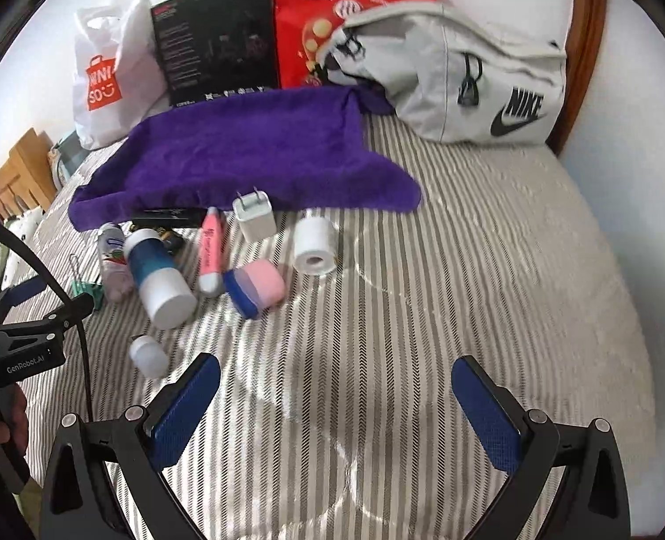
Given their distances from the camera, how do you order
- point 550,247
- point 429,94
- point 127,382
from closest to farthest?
point 127,382 → point 550,247 → point 429,94

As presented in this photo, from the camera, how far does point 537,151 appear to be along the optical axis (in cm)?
30.7

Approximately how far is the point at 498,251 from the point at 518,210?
0.244 ft

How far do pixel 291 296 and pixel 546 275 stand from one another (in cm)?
21.6

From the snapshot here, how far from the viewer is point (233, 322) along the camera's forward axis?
17.0 cm

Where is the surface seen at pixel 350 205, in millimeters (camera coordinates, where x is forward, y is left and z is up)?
(218, -14, 53)

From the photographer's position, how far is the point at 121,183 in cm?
26.3

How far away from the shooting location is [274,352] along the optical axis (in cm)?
15.7

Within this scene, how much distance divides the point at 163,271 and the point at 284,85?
1.171 feet

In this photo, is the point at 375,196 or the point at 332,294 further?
the point at 375,196

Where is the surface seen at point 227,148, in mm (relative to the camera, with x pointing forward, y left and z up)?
(280, 123, 143)

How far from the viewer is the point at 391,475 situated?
115mm

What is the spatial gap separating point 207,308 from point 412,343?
0.459ft

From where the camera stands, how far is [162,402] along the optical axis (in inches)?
2.61

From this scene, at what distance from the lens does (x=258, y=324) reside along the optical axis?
0.553 feet

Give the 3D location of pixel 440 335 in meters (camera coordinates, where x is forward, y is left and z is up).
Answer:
(0.161, -0.069, -0.042)

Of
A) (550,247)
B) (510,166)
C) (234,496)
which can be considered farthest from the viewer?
(510,166)

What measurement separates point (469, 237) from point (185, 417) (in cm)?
22.5

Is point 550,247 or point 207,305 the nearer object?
point 207,305

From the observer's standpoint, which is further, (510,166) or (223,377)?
(510,166)

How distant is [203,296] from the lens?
180 mm

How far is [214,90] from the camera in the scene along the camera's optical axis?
1.167 feet

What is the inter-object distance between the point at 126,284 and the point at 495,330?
28.4 cm
